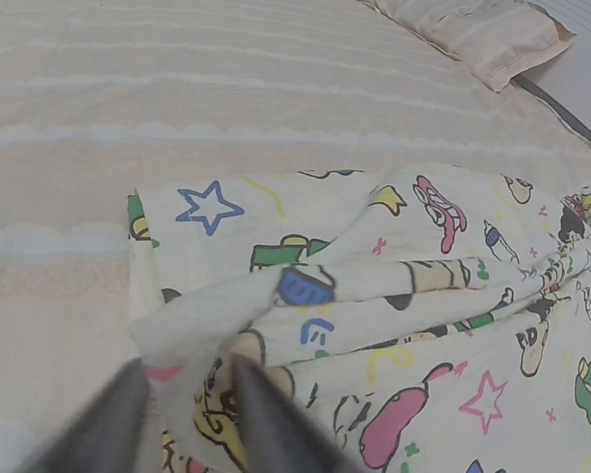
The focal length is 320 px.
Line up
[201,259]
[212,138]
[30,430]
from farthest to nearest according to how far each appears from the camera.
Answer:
[212,138] > [201,259] > [30,430]

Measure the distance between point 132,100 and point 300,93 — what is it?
0.469 feet

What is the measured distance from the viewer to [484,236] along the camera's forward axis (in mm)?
205

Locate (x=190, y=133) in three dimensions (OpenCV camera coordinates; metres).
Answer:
(-0.061, -0.061, 0.179)

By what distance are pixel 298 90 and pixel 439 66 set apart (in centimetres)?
42.8

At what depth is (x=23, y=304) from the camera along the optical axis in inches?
3.41

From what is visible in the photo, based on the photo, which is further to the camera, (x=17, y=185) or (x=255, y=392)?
(x=17, y=185)

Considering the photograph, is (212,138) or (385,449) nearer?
(385,449)

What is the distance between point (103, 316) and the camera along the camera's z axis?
99 mm

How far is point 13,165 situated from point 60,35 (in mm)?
209

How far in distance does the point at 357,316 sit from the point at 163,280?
6.7 centimetres

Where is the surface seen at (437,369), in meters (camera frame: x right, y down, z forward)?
(0.055, 0.049, 0.120)

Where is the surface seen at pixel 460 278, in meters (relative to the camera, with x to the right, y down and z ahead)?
(0.064, 0.017, 0.124)

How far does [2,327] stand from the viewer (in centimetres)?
7.9

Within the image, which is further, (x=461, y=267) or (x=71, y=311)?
(x=461, y=267)

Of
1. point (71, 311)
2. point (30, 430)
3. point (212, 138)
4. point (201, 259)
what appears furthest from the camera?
point (212, 138)

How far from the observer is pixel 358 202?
0.565 ft

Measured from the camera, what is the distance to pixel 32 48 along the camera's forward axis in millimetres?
189

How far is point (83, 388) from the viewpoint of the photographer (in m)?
0.082

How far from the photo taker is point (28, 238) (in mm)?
100

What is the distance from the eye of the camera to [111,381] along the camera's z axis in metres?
0.084

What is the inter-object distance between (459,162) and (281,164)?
0.187 metres

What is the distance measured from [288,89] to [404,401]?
9.48 inches
